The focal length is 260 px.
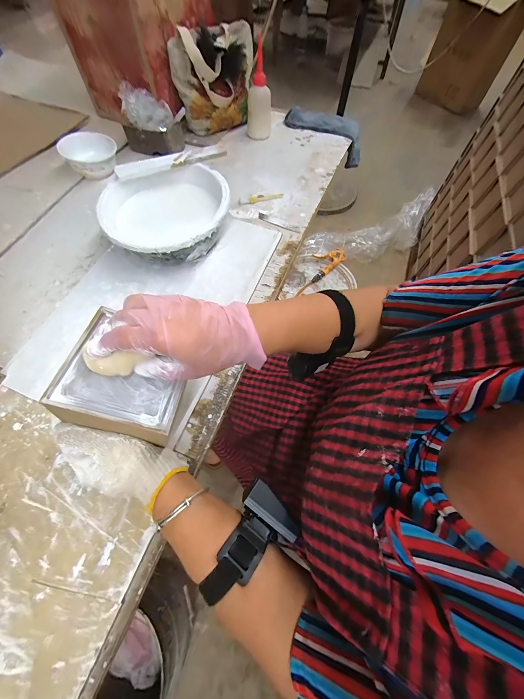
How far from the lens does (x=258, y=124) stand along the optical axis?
672 millimetres

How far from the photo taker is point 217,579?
0.787 feet

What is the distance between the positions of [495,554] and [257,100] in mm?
876

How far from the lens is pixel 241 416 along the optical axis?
1.598 feet

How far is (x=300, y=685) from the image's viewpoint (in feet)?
0.634

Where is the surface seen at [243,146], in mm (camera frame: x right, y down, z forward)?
(-49, -528, 677)

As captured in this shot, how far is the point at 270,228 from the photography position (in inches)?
20.78

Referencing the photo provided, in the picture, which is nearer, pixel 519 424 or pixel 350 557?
pixel 519 424

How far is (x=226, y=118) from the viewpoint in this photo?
677 mm

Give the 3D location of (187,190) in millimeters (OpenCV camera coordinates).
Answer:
(-143, -307, 502)

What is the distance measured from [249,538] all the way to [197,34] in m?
0.950

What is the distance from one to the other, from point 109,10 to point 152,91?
0.405 ft

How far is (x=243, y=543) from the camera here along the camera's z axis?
0.250 meters

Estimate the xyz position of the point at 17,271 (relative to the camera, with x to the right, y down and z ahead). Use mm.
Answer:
(-452, -143, 481)

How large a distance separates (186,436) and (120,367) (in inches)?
6.28

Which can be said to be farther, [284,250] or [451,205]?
[451,205]

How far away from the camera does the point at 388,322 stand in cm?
29.9

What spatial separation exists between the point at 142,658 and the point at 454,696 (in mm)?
991

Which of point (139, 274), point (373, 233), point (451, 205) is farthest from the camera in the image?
point (373, 233)

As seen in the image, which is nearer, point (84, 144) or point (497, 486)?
point (497, 486)

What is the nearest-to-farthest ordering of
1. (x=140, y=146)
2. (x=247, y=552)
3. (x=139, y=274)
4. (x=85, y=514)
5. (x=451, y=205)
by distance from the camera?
(x=247, y=552), (x=85, y=514), (x=139, y=274), (x=140, y=146), (x=451, y=205)

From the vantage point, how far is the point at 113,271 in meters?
0.477

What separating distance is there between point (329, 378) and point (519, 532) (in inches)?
12.59
